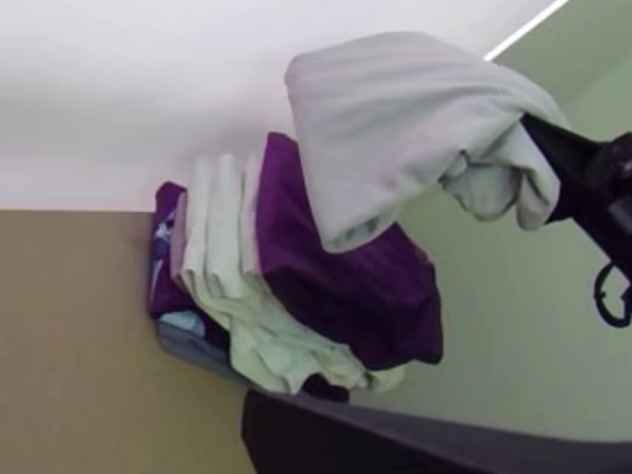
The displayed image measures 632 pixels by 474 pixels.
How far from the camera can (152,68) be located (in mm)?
578

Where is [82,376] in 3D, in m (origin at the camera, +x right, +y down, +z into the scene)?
(-0.202, 0.126, 0.507)

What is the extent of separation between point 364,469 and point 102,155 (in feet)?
2.07

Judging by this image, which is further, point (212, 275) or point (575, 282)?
point (575, 282)

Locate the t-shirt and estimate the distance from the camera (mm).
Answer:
[394,122], 464 mm

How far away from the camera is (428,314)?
0.71m

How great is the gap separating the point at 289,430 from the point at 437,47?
1.462ft

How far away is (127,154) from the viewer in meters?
0.67

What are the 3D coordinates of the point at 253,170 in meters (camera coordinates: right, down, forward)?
(-0.065, -0.070, 0.650)

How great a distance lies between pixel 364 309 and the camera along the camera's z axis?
647 millimetres

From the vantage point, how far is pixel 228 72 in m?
0.66

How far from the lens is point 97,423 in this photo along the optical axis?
0.50 m

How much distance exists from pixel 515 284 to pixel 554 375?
0.992 ft

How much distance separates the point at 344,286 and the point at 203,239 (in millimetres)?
149

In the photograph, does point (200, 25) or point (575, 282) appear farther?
point (575, 282)

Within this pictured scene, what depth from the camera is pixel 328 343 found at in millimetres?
672

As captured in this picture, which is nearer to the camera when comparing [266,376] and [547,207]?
[547,207]

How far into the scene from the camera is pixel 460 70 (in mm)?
475
